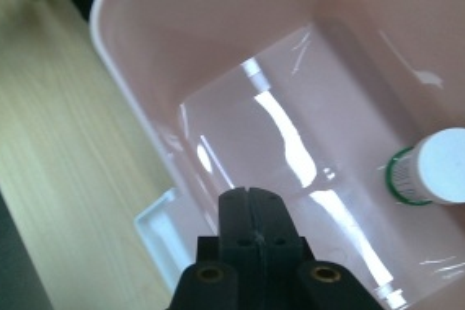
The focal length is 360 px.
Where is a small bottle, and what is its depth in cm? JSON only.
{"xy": [452, 163], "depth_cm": 18.6}
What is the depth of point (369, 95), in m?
0.247
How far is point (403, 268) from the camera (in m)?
0.238
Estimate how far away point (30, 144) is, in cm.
27.8
